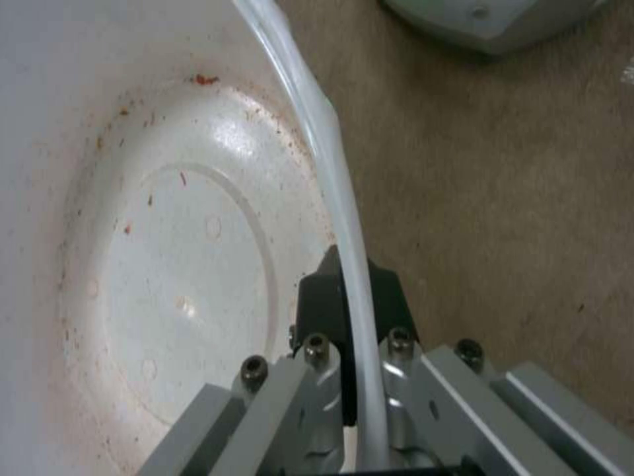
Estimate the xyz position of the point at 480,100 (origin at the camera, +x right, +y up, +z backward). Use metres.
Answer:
(0.325, 0.205, -0.636)

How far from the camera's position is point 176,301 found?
7.70 inches

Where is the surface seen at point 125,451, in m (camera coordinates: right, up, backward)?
(-0.119, -0.100, -0.198)

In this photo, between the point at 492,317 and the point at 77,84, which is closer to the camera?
the point at 77,84

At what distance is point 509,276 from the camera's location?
63.4 centimetres

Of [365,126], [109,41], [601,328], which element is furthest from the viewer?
[365,126]

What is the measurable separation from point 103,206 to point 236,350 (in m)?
0.111

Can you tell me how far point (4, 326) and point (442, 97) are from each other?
71.1 centimetres

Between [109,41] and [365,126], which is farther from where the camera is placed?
[365,126]

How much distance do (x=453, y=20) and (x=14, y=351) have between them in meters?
0.598

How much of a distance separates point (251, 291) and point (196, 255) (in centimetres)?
3.8

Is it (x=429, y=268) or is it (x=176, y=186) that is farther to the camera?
(x=429, y=268)

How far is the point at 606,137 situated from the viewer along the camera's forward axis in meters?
0.545

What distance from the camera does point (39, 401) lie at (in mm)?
188

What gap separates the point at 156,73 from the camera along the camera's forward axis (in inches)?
7.09

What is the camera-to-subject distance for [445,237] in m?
0.691

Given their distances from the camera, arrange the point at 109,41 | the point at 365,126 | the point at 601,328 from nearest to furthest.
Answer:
the point at 109,41 < the point at 601,328 < the point at 365,126

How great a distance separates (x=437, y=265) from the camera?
70.4 centimetres

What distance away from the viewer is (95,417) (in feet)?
0.657

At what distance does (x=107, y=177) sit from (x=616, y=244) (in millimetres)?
736

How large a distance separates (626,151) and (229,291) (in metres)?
0.678

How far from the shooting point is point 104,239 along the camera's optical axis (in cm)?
20.4

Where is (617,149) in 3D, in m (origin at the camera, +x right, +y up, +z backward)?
(0.509, 0.112, -0.540)
